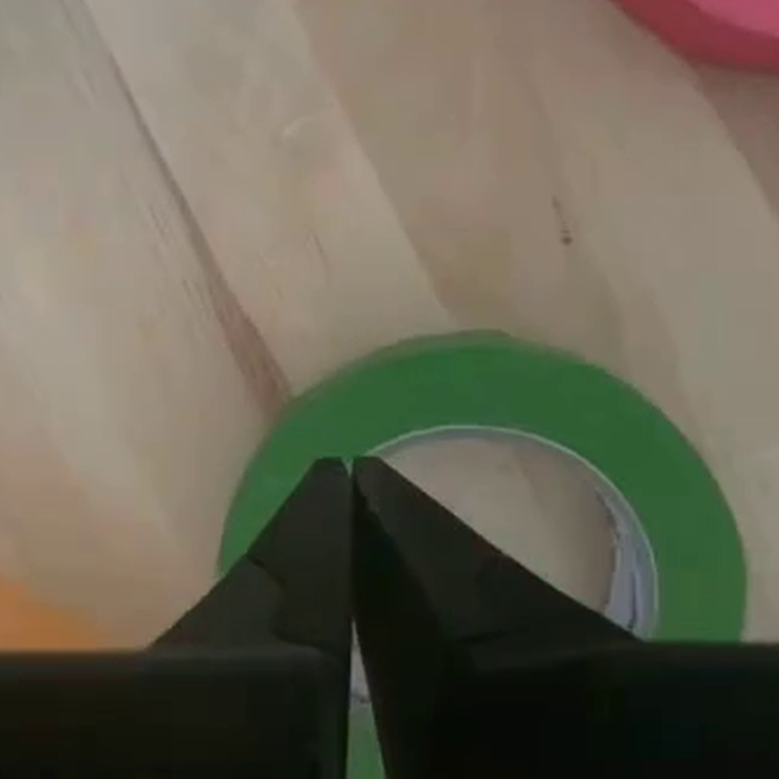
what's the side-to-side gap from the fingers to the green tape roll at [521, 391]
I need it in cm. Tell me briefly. 4.2 centimetres right, roughly.
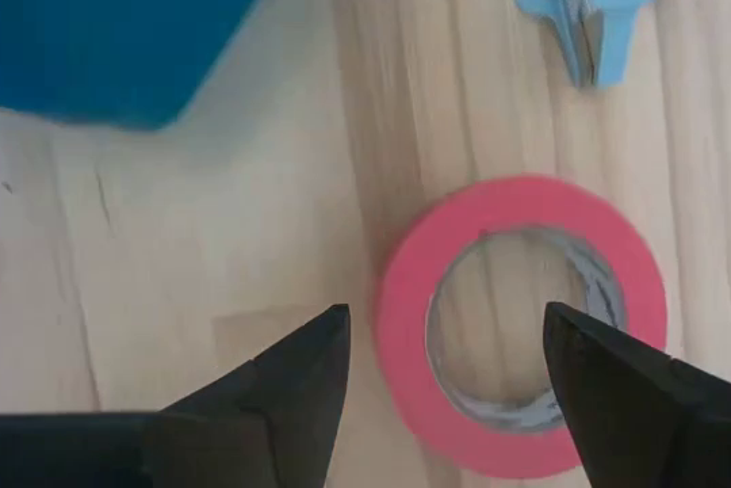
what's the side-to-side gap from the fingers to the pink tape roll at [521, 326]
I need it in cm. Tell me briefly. 3.9 centimetres right, roughly.
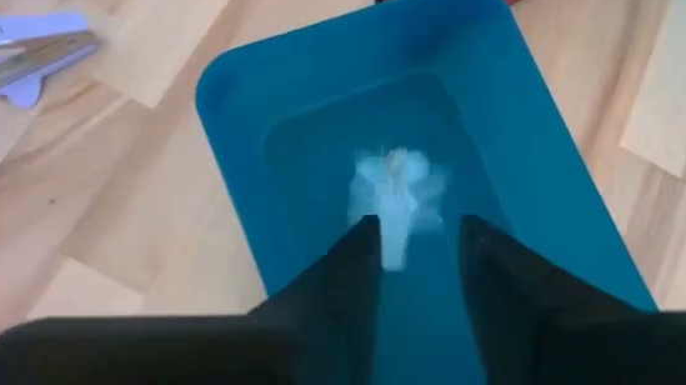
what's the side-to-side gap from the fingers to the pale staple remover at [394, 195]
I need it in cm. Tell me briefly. 0.5 centimetres left, roughly.
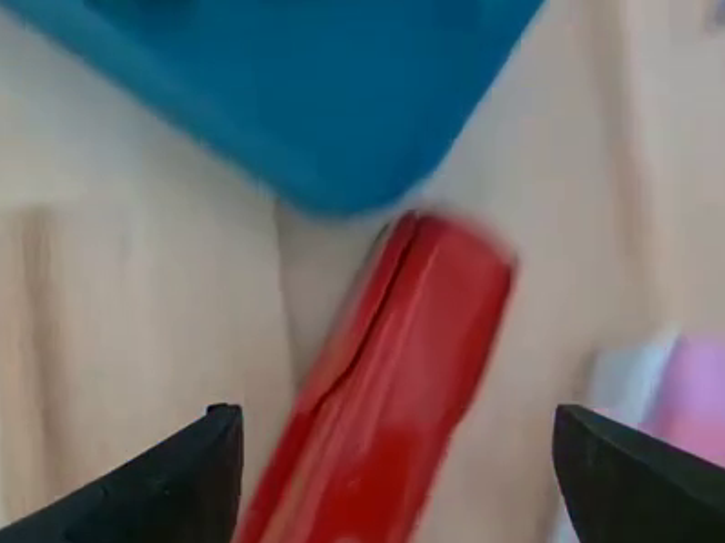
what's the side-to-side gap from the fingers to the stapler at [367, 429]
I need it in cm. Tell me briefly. 0.6 centimetres left, roughly.
